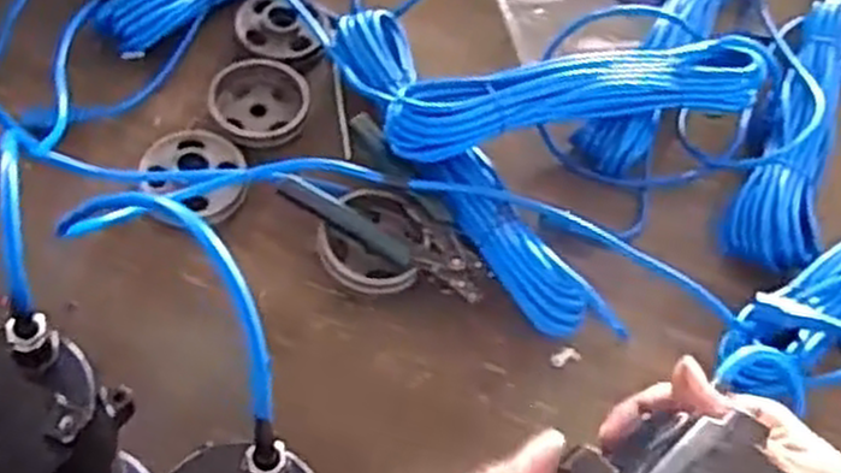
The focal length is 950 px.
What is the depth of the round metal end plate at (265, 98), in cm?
85.0
